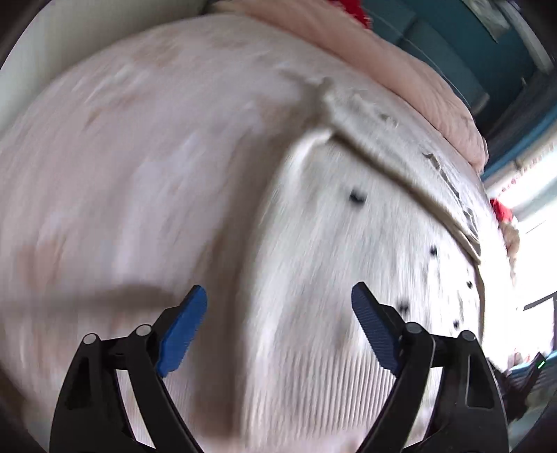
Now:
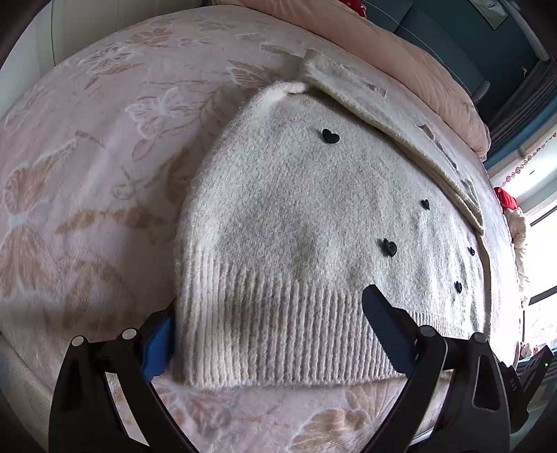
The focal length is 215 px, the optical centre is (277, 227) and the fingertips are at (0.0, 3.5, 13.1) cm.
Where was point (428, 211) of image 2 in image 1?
[435, 257]
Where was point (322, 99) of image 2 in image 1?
[345, 147]
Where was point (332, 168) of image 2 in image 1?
[360, 237]
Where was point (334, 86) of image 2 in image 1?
[357, 130]
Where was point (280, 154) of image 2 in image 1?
[317, 230]
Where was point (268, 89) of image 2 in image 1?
[297, 144]
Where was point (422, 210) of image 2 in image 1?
[431, 258]
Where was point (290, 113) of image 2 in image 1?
[320, 173]
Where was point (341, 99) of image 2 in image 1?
[366, 149]
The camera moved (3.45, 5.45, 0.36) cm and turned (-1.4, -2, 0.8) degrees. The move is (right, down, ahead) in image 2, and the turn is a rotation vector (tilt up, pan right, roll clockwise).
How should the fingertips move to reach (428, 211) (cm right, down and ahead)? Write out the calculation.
Same point in image 1: (435, 257)
Lens distortion: too large to triangulate
Estimated depth ≈ 22.6 cm
Right of the camera ≈ 19.4 cm
Down from the camera ≈ -2.0 cm
Offset = (right, down, depth) − fingertips = (19.4, -2.0, 22.6) − (0.0, 3.5, 13.1) = (19.4, -5.5, 9.5) cm
Between the fingers? no
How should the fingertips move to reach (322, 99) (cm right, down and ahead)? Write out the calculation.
Same point in image 1: (345, 147)
Lens distortion: too large to triangulate
Estimated depth ≈ 23.6 cm
Right of the camera ≈ 5.8 cm
Down from the camera ≈ -16.3 cm
Offset = (right, down, depth) − fingertips = (5.8, -16.3, 23.6) − (0.0, 3.5, 13.1) = (5.8, -19.8, 10.5) cm
Between the fingers? no
